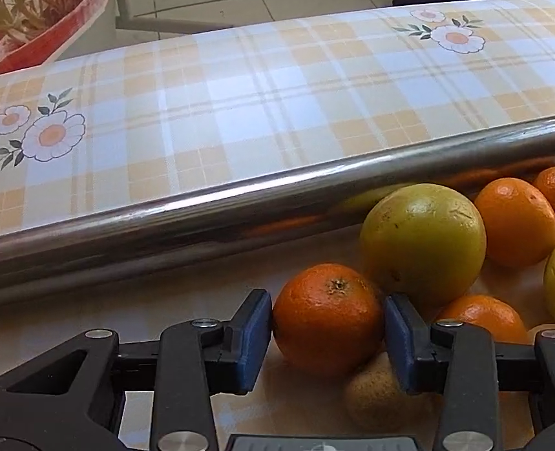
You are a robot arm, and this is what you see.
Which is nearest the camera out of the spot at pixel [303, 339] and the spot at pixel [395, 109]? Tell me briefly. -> It looks like the spot at pixel [303, 339] is nearer.
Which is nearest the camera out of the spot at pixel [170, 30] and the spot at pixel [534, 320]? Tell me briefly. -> It looks like the spot at pixel [534, 320] is nearer.
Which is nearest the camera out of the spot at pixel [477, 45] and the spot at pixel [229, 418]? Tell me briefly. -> It looks like the spot at pixel [229, 418] is nearer.
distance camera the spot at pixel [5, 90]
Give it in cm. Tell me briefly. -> The depth is 27.6 cm.
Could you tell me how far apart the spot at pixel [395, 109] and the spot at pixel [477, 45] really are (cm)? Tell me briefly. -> Just about 10.3 cm.
